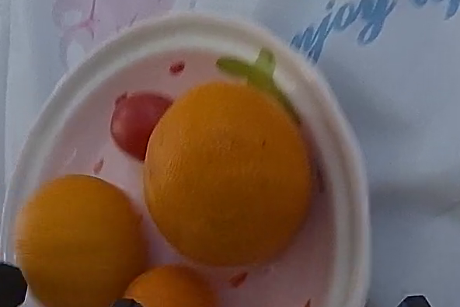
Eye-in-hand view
A sideways reach starts at the orange at [226, 174] and ends at the red cherry tomato at [135, 114]. Which image direction is that, right or left?
=> Left
If you pan a magnifier upward starting at the photo's bottom edge, which of the red cherry tomato at [135, 114] or the orange at [226, 174] does it pass over first?
=> The orange
Does a push to the left in the image carry the orange at [226, 174] toward or away from the red cherry tomato at [135, 114]?
=> Toward
